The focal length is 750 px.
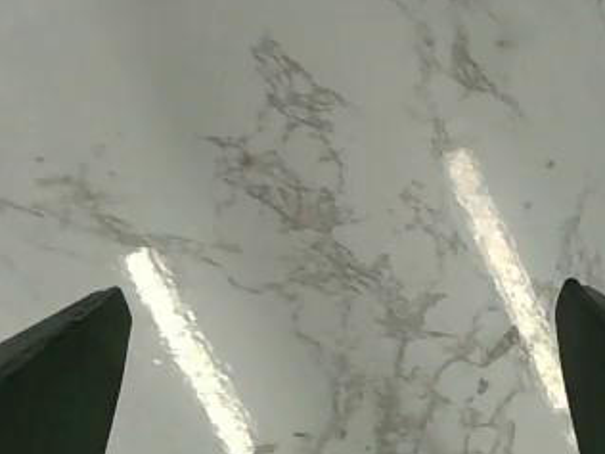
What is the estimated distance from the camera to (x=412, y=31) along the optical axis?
1.120ft

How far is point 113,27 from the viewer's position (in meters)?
0.329

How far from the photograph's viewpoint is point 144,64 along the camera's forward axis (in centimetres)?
33.2

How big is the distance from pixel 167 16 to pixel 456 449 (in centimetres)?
24.9

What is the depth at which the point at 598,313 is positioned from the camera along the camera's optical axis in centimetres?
12.8

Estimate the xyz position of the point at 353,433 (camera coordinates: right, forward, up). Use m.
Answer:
(0.025, 0.368, -0.101)

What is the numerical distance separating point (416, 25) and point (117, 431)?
0.233m

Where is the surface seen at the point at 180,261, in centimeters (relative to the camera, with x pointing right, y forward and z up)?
(-5.5, 34.7, -1.6)

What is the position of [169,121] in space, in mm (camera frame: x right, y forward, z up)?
(-59, 337, 47)

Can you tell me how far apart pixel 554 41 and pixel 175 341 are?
227 mm

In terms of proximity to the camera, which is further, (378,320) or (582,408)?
(378,320)

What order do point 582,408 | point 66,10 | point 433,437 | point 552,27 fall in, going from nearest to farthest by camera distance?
1. point 582,408
2. point 66,10
3. point 552,27
4. point 433,437

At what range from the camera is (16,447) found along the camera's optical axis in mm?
103

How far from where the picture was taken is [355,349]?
1.186ft

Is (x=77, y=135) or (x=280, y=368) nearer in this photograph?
(x=77, y=135)

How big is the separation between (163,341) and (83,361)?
0.751ft

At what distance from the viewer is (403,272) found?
35.8cm

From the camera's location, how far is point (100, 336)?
0.134m

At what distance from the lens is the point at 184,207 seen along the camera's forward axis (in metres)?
0.343

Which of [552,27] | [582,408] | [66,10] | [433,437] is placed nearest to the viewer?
[582,408]

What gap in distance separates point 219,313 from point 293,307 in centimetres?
3.5

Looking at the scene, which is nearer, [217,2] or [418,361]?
[217,2]

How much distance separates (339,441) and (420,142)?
15.0 centimetres
